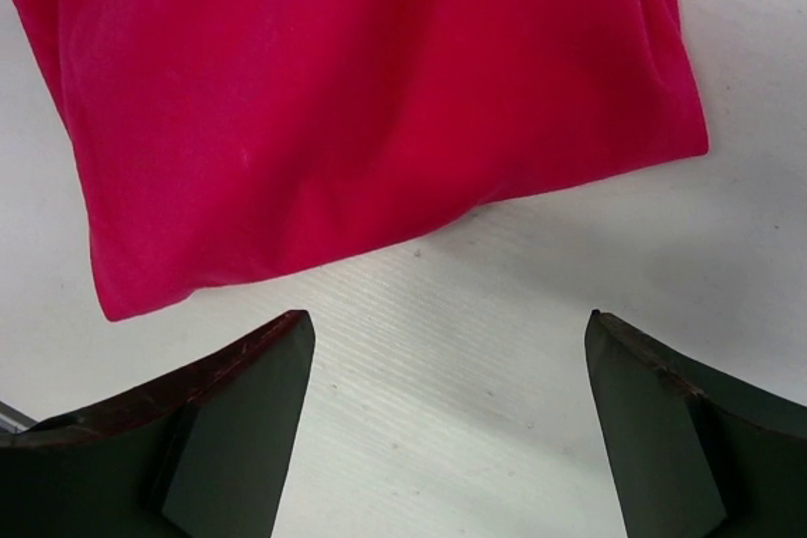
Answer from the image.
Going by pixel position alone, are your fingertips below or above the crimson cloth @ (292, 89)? below
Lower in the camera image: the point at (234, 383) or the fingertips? the point at (234, 383)
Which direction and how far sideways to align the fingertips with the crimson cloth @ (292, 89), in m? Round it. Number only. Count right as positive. -0.04
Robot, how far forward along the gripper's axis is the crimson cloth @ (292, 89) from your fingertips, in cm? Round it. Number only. 5
